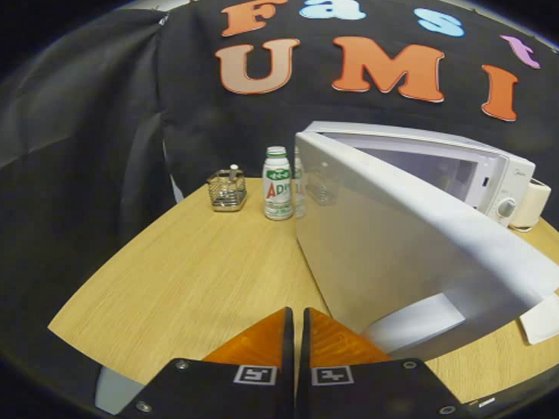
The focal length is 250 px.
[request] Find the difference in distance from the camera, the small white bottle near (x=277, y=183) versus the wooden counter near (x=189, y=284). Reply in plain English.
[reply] Relative to the camera, the small white bottle near (x=277, y=183) is deeper than the wooden counter near (x=189, y=284) by 0.154 metres.
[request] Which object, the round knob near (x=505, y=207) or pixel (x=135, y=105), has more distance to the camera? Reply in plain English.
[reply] Between the round knob near (x=505, y=207) and pixel (x=135, y=105), the object deeper in the scene is pixel (x=135, y=105).
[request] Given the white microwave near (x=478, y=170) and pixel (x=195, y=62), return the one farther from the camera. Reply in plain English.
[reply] Of the white microwave near (x=478, y=170) and pixel (x=195, y=62), the one sitting further away is pixel (x=195, y=62).
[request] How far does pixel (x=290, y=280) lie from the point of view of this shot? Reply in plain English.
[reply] Pixel (x=290, y=280) lies at roughly 0.388 metres from the camera.
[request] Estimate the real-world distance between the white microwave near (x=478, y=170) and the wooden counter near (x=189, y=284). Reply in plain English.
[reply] The white microwave near (x=478, y=170) and the wooden counter near (x=189, y=284) sit about 0.558 metres from each other.
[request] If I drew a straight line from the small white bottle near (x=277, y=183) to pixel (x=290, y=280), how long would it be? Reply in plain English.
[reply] Going straight from the small white bottle near (x=277, y=183) to pixel (x=290, y=280) covers 0.253 metres.
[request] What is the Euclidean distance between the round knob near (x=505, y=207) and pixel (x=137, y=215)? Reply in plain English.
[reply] The distance of the round knob near (x=505, y=207) from pixel (x=137, y=215) is about 1.214 metres.
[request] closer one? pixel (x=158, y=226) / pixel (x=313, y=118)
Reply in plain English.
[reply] Of pixel (x=158, y=226) and pixel (x=313, y=118), nearest the camera position is pixel (x=158, y=226).
